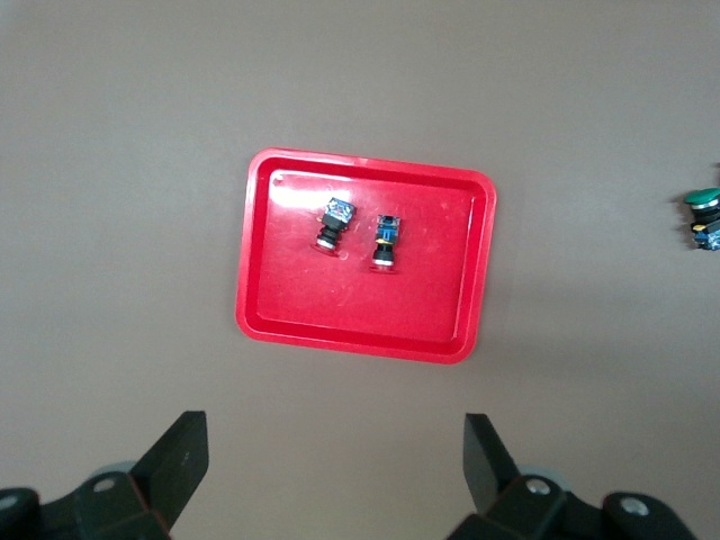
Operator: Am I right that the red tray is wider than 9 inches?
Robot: Yes.
